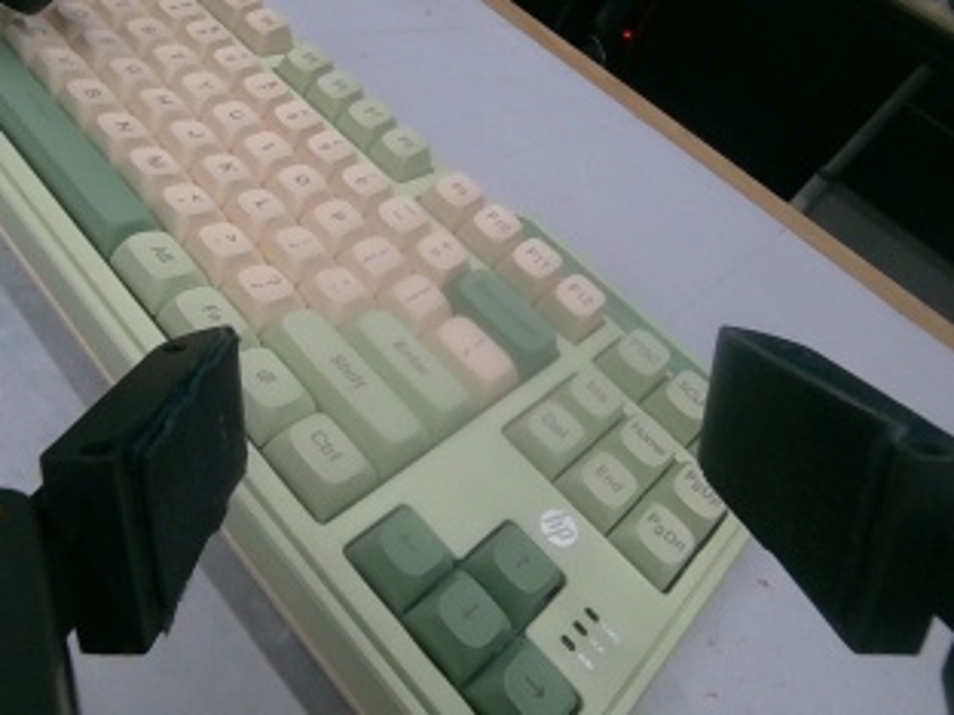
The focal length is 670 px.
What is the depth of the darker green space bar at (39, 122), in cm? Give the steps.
True size ≈ 1.7 cm
Endpoints: (13, 145), (58, 108)
Size in pixels = √((58 − 13)² + (145 − 108)²) = 58 px
Distance from the camera = focal length × true size / size in pixels = 670 × 1.7 / 58 = 19.6 cm
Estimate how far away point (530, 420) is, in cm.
18.0
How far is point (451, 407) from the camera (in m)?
0.174
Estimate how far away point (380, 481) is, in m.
0.159
